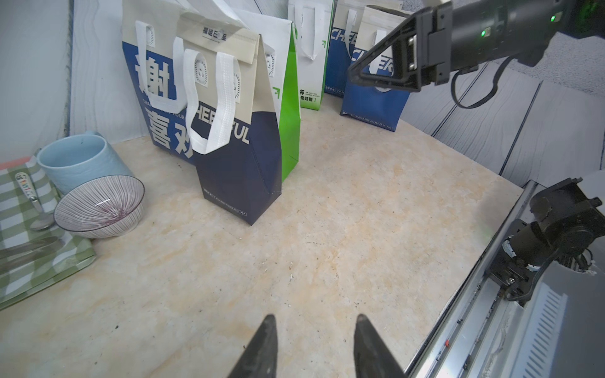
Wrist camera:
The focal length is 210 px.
Which of the two, pixel [125, 314] or pixel [275, 192], is further from the camera?
[A] pixel [275, 192]
[B] pixel [125, 314]
[A]
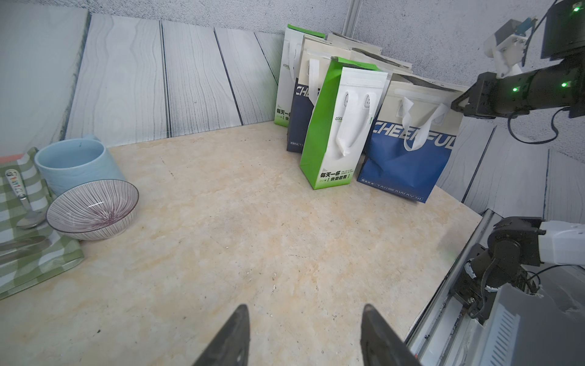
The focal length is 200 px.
Which of the two, pixel [275, 240] or pixel [237, 120], is further from the camera?
[A] pixel [275, 240]
[B] pixel [237, 120]
[B]
